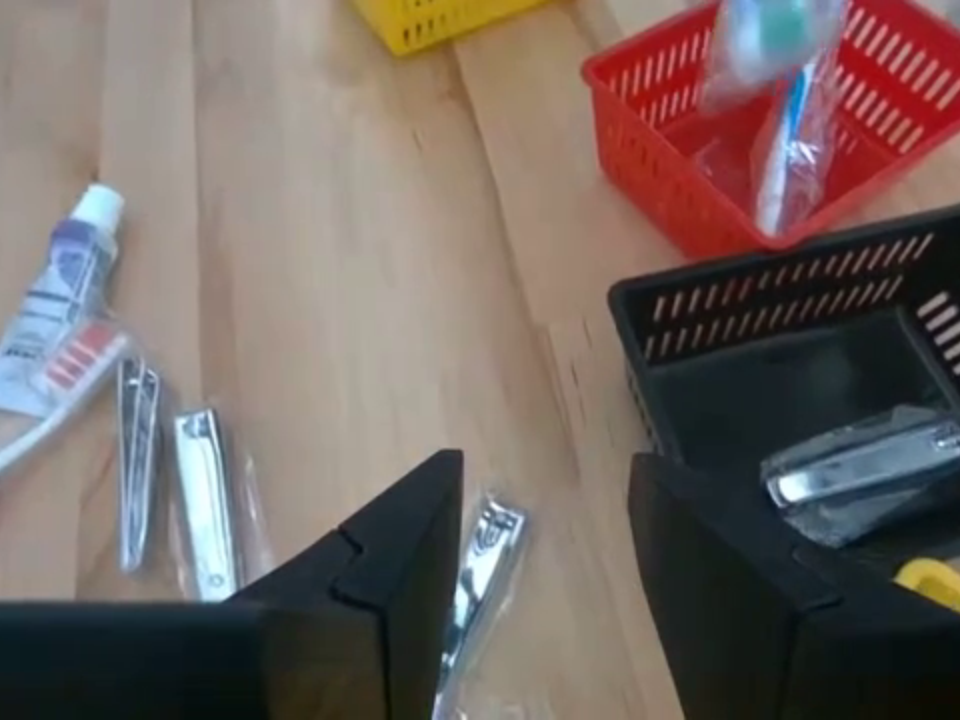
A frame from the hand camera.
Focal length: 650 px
To move the metal clipper located at <857, 471> closer to the middle of the picture, which way would it have to go, right or left?
left
Using pixel coordinates with the origin at the top-left corner, does the nail clippers located at <489, 557> have a larger x value than the white tube located at <55, 301>?
yes
Suppose a caption reads 'the white tube located at <55, 301> appears on the right side of the metal clipper located at <857, 471>'. Is the caption in error?
yes
If you spun the picture half a turn, which of the metal clipper located at <857, 471> or the white tube located at <55, 301> would sit lower in the frame?
the white tube
